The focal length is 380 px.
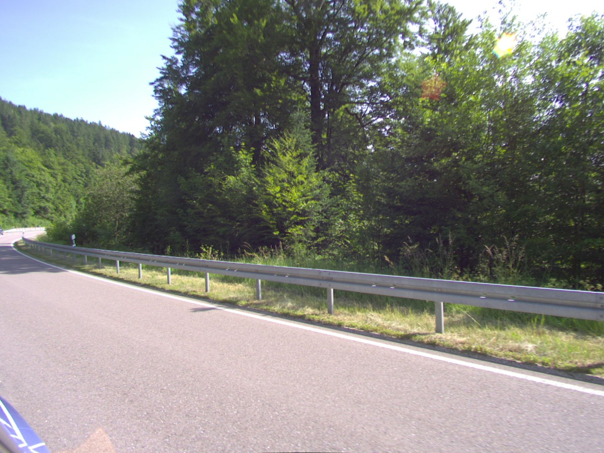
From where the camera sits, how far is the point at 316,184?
15.9 meters

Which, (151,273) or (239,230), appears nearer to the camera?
(151,273)

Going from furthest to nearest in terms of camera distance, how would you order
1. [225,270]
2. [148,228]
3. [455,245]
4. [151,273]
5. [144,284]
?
[148,228] → [151,273] → [144,284] → [455,245] → [225,270]

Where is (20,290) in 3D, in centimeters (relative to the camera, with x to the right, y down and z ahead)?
(-724, 161, 976)

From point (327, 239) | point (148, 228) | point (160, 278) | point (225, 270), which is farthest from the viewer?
point (148, 228)

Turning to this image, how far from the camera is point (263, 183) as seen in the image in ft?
52.1

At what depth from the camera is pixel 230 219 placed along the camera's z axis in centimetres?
1798

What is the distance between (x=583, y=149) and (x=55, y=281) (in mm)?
14806

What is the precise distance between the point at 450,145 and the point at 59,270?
15.3 metres

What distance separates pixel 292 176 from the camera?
14644 mm

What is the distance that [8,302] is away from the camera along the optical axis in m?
8.09

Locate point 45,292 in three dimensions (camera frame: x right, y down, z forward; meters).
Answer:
(-6.43, 1.60, 9.52)

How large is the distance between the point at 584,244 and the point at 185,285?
10556 mm

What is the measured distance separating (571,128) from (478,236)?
127 inches

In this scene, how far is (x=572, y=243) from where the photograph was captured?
365 inches

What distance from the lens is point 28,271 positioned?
14.7 meters

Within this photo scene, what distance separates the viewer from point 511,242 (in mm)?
9245

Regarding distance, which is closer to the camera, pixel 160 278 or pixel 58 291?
pixel 58 291

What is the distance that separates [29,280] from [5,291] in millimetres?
2737

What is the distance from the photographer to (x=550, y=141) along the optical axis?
32.4 feet

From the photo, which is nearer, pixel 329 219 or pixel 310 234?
pixel 310 234

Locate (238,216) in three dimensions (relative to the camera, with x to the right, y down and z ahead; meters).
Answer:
(-2.75, -0.44, 16.46)

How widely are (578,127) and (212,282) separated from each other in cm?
1044
